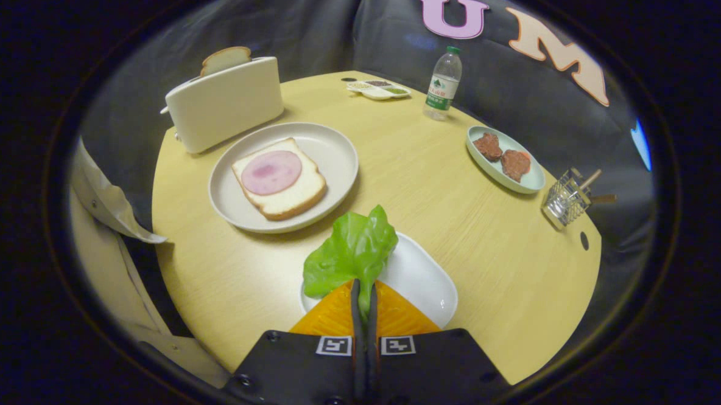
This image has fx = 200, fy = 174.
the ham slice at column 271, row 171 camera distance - 237 mm.
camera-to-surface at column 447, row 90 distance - 337 mm.
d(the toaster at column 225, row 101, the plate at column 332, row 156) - 234 mm.
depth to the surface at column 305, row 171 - 244 mm.
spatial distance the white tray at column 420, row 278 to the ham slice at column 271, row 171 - 228 mm.
